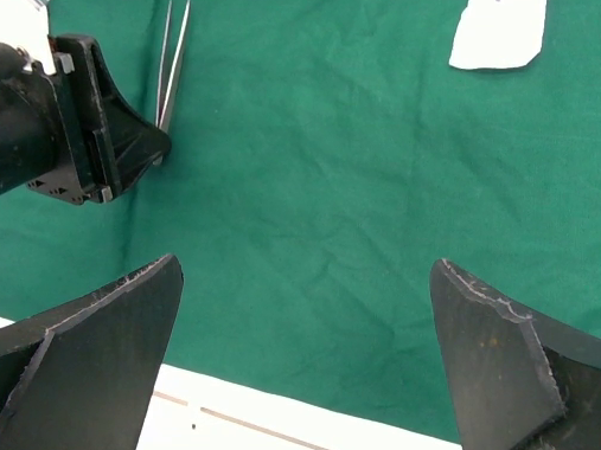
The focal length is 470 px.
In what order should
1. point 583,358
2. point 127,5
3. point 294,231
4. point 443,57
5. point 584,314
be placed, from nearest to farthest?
point 583,358 < point 584,314 < point 443,57 < point 294,231 < point 127,5

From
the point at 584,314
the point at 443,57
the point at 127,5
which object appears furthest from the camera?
the point at 127,5

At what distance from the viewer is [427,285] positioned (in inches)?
11.61

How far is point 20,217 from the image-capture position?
1.442ft

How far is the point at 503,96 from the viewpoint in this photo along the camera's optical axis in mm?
276

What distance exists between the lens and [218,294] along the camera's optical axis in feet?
1.169

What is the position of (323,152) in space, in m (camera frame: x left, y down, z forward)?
(-0.016, -0.051, 0.324)

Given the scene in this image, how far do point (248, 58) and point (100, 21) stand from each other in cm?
15.4

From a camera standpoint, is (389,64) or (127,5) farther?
(127,5)

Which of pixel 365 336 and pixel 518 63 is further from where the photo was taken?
pixel 365 336

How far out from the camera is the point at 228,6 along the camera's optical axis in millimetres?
354

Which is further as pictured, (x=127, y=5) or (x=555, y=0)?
(x=127, y=5)

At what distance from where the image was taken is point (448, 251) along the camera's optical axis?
0.290 m

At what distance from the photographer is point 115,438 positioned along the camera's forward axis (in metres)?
0.108

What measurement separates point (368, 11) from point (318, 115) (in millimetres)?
78

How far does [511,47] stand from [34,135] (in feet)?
0.922

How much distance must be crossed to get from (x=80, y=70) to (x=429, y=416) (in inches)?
11.64

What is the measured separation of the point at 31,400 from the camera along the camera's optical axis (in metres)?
0.077

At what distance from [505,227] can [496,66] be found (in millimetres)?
99

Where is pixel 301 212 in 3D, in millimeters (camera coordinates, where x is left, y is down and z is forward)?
(-1, -9, 330)

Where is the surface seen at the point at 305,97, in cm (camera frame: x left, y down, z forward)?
(-0.4, -9.1, 32.9)

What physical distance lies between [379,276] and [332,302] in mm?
38

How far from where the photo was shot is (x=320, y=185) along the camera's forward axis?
0.324 m
